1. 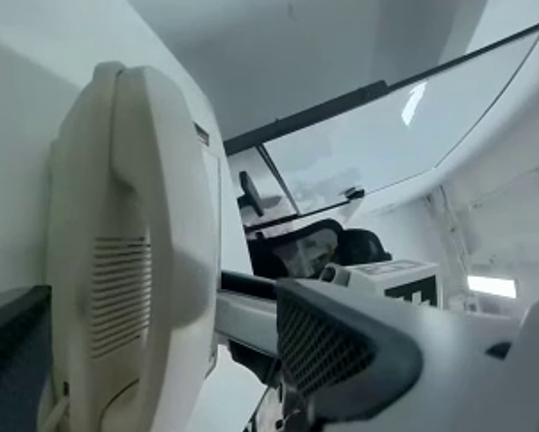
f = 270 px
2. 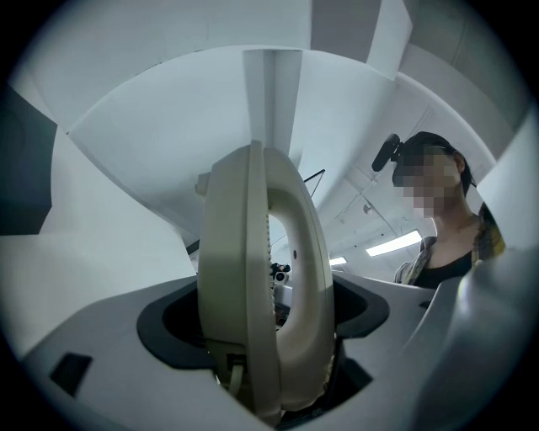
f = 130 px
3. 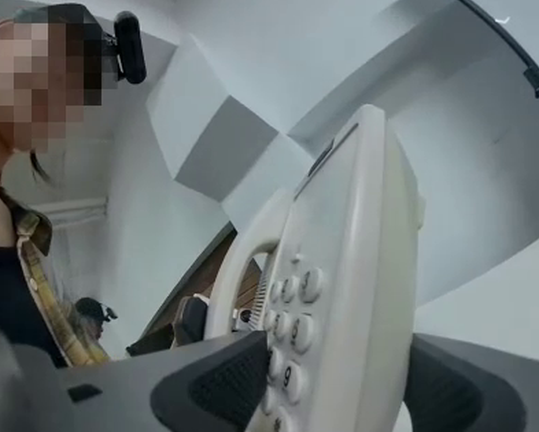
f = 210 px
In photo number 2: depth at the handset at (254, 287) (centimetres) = 5.8
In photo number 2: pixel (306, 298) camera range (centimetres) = 7.1
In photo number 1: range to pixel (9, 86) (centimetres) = 9.5
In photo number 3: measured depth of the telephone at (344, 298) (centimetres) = 6.3
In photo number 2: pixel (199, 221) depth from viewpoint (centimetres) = 89.2
